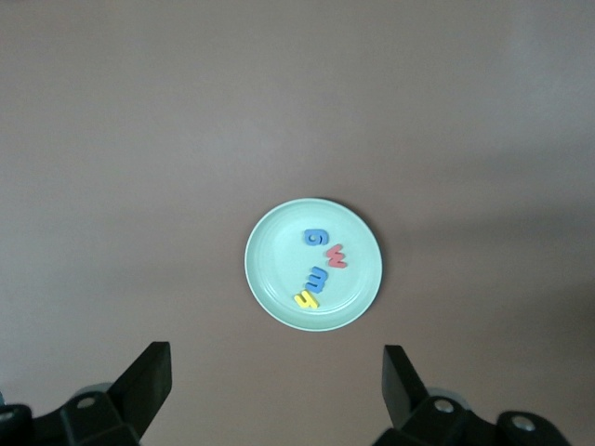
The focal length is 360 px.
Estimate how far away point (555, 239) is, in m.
0.47
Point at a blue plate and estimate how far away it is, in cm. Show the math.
Location: (285, 257)
Opposite edges: (244, 264), (381, 264)
Size in the image = 381 - 244 = 137 px
Real size ≈ 19.9 cm
Distance = focal length × real size / size in the image = 360 × 19.9 / 137 = 52.3 cm
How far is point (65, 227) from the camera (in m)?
0.61
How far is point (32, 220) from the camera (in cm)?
62.1
